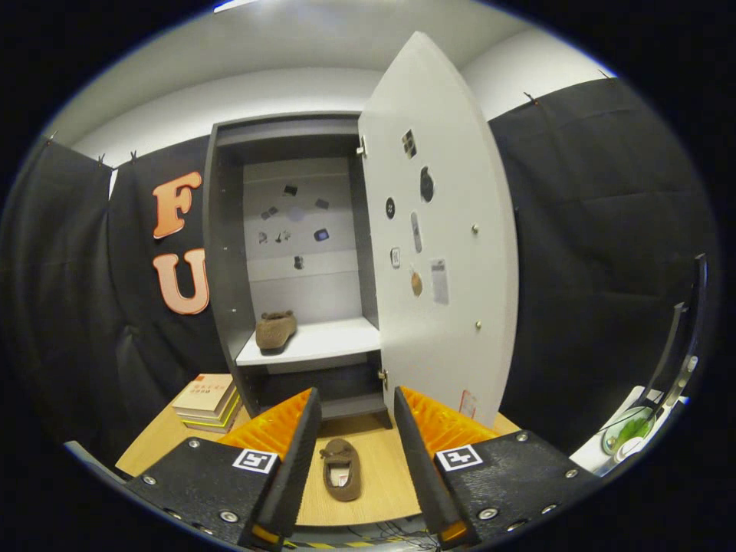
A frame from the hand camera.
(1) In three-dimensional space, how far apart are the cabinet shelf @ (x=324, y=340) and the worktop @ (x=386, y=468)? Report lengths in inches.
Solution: The estimated distance from the worktop @ (x=386, y=468) to the cabinet shelf @ (x=324, y=340) is 15.4 in.
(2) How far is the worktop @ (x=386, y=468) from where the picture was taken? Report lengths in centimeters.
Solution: The worktop @ (x=386, y=468) sits 40.4 cm from the camera.
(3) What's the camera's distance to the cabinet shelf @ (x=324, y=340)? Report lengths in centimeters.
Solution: The z-distance from the camera to the cabinet shelf @ (x=324, y=340) is 56.5 cm.
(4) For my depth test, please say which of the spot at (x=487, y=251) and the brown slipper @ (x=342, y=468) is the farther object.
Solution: Comparing the brown slipper @ (x=342, y=468) and the spot at (x=487, y=251), the more distant object is the brown slipper @ (x=342, y=468).
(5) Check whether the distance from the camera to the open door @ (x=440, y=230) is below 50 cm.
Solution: Yes.
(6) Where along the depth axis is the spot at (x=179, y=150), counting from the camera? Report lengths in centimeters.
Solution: The estimated depth of the spot at (x=179, y=150) from the camera is 74.0 cm.
